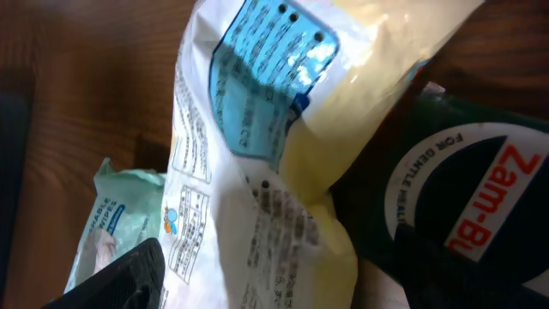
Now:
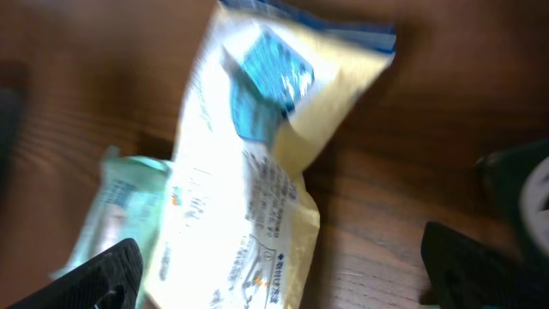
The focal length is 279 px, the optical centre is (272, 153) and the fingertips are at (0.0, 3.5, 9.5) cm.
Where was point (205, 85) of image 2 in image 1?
[185, 75]
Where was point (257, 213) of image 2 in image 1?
[261, 264]
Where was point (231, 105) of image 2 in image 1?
[212, 102]
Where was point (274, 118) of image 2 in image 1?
[279, 117]
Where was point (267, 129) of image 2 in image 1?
[267, 135]
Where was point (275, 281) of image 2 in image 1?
out of view
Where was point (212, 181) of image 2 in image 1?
[205, 205]
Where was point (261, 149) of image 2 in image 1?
[258, 169]
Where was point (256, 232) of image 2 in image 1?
[260, 291]
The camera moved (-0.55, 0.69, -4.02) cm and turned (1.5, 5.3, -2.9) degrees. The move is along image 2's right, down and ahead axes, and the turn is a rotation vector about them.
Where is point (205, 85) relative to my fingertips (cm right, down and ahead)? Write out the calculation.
Same point in image 1: (185, 75)
Lens distortion: small
Corrected for the turn = (185, 75) rotated by (-1.5, -5.3, 2.9) degrees = (161, 75)
Disparity in x = 161 - 205 = -44 px
Pixels from centre = 161 - 272 = -111 px
Depth = (focal length * move right - pixels from centre * move ahead) / disparity = (279 * (-0.55) - (-111) * (-4.02)) / (-44) = (-153.45 - 446.22) / (-44) = -599.67 / (-44) = 13.6 cm
Right of the camera = (x - centre x) * depth / focal length = (205 - 272) * 13.6 / 279 = -3.3 cm
Down from the camera = (y - centre y) * depth / focal length = (85 - 153) * 13.6 / 279 = -3.3 cm
From the fingertips = (right, down, depth) - fingertips = (-3.3, -3.3, 13.6) - (0.0, 3.5, 9.5) = (-3.3, -6.8, 4.1) cm
If I closed now, would that point be between the fingertips? no
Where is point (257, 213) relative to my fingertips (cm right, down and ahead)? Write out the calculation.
Same point in image 1: (261, 264)
Lens distortion: small
Corrected for the turn = (261, 264) rotated by (-1.5, -5.3, 2.9) degrees = (229, 272)
Disparity in y = 272 - 213 = 59 px
Pixels from centre = 272 - 153 = 119 px
Depth = (focal length * move down - pixels from centre * move ahead) / disparity = (279 * 0.69 - 119 * (-4.02)) / 59 = (192.51 - (-478.38)) / 59 = 670.89 / 59 = 11.4 cm
Right of the camera = (x - centre x) * depth / focal length = (257 - 272) * 11.4 / 279 = -0.6 cm
Down from the camera = (y - centre y) * depth / focal length = (213 - 153) * 11.4 / 279 = 2.5 cm
From the fingertips = (right, down, depth) - fingertips = (-0.6, 2.5, 11.4) - (0.0, 3.5, 9.5) = (-0.6, -1.0, 1.9) cm
If I closed now, would that point be between the fingertips? no
